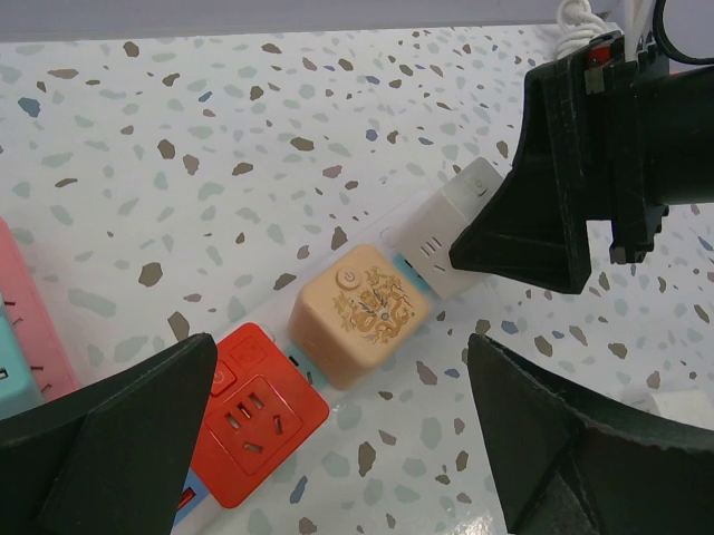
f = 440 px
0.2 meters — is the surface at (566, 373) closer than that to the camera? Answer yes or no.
no
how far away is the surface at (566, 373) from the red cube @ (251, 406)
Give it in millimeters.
around 269 millimeters
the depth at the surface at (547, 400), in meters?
around 0.088 meters
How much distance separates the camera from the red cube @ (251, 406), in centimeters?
around 18.9 centimeters
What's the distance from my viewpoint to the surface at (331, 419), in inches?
around 11.2 inches
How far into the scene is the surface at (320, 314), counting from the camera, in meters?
around 0.220 meters
